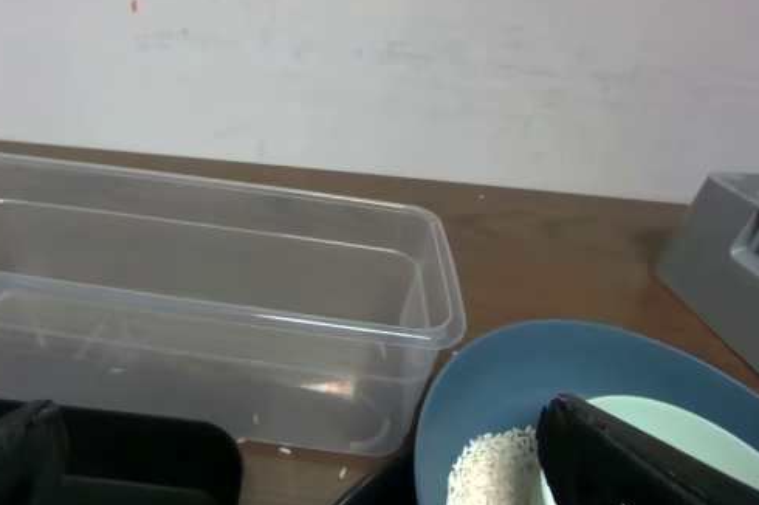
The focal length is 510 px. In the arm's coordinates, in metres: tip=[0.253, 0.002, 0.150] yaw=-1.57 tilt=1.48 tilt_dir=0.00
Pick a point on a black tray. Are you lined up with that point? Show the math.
Black tray: at (154, 467)
Where the gripper would land if lowered straight down: below the picture
Gap right in the picture ≈ -0.058 m
Gap up in the picture ≈ 0.088 m
Picture right, in the arm's axes = (cos(yaw), sin(yaw)) = (cos(-1.57), sin(-1.57)) = (0.001, -1.000)
Picture up, in the arm's axes = (-sin(yaw), cos(yaw)) = (1.000, 0.001)
Move = gap right × picture right + gap up × picture up = -0.058 × (0.001, -1.000) + 0.088 × (1.000, 0.001) = (0.088, 0.058) m
Goal = tip + move = (0.253, 0.002) + (0.088, 0.058) = (0.341, 0.060) m
Distance to move = √(0.088² + 0.058²) = 0.105 m
Lined up (within 0.02 m)? 0.105 ≥ 0.02, so no
